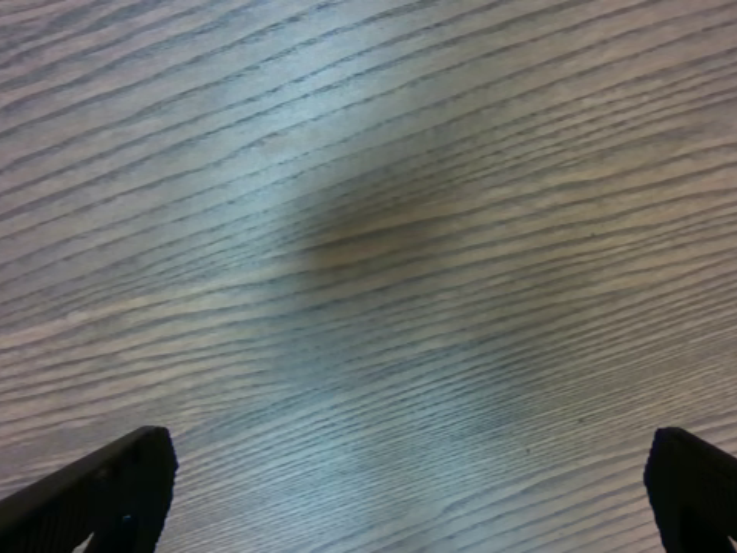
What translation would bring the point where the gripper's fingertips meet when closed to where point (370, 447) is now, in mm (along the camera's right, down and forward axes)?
(-5, 57, 172)

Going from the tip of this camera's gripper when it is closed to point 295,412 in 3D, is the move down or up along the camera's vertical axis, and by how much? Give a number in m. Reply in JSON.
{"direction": "down", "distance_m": 0.035}

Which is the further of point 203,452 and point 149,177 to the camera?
point 203,452

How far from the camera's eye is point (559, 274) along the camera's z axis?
0.801ft

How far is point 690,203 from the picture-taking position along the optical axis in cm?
23.7

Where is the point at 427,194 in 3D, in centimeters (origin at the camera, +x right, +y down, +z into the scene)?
(2.8, -3.8, 23.2)

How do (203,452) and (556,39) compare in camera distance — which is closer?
(556,39)

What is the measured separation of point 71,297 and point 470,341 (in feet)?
0.629

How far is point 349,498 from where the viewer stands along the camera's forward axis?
27.5 centimetres

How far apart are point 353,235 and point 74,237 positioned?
0.411 feet

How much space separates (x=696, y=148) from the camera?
9.04 inches

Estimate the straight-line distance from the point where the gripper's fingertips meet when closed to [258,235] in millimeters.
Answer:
160

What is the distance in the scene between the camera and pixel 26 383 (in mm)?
250

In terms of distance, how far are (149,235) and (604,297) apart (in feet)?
0.732

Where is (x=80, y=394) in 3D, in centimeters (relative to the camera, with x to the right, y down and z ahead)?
(-14.0, 5.7, 25.2)

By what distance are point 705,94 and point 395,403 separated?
8.42 inches

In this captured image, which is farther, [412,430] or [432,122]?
[412,430]

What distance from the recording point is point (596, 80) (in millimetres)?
220

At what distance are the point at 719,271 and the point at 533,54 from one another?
0.149 meters

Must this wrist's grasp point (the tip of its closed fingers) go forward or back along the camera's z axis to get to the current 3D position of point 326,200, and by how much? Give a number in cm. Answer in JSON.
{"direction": "forward", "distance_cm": 13.7}

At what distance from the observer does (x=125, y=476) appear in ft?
0.276

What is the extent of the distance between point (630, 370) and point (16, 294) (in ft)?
1.008

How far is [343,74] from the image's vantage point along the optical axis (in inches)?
8.55

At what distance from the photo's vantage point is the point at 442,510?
0.279 meters

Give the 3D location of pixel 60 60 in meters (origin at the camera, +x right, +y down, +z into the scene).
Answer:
(-0.127, -0.089, 0.213)
